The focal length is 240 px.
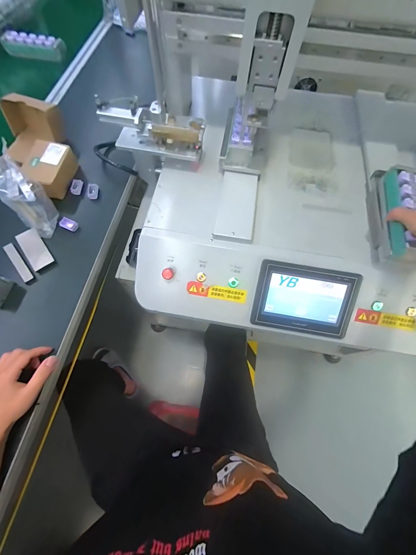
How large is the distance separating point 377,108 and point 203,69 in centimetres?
56.7

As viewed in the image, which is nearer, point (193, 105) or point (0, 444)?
point (0, 444)

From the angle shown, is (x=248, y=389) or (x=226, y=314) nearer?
(x=226, y=314)

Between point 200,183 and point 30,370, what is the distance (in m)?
0.50

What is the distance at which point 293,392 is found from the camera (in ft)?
4.07

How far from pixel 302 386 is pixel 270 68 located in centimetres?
126.8

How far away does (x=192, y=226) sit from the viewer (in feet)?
1.70

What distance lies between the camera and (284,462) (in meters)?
1.14

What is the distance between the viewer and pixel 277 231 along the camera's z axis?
526 millimetres

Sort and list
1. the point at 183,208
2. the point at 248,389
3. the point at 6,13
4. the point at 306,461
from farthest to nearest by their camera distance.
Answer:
1. the point at 306,461
2. the point at 6,13
3. the point at 248,389
4. the point at 183,208

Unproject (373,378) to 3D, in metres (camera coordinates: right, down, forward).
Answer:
(0.700, 0.422, 1.055)

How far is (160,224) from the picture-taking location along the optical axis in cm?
52.0

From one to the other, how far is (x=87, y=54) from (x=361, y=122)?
0.91m

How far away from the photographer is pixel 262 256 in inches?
19.94

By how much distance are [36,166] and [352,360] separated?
52.93 inches

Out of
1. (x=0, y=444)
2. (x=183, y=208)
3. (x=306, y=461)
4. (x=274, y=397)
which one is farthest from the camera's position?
(x=274, y=397)

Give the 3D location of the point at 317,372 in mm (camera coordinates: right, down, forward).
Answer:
(533, 461, 1207)

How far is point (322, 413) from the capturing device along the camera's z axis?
1.15 m

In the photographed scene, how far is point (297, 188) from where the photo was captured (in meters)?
0.57

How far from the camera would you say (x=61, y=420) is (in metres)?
0.80

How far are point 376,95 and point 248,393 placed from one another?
0.90 m

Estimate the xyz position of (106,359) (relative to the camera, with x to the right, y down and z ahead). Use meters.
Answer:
(-0.457, 0.365, 1.093)
